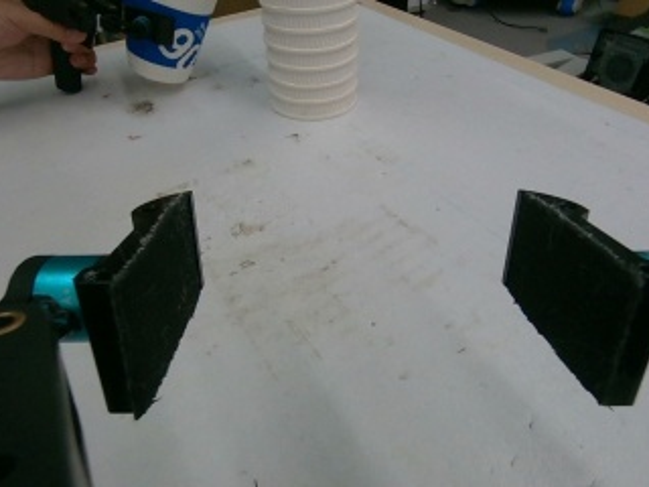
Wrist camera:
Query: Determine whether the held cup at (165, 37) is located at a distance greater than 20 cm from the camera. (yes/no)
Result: yes
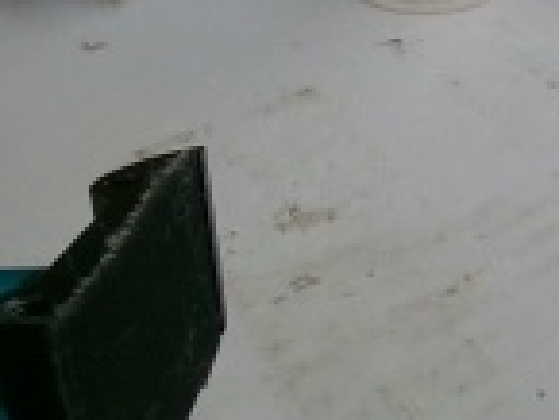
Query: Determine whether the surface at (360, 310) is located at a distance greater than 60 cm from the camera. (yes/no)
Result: no
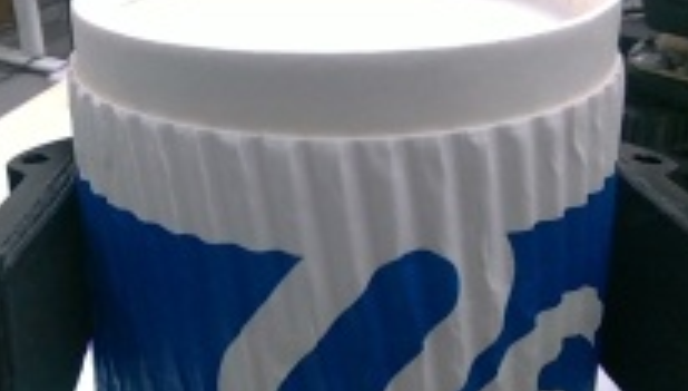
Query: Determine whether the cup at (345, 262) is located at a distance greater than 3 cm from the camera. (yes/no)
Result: yes
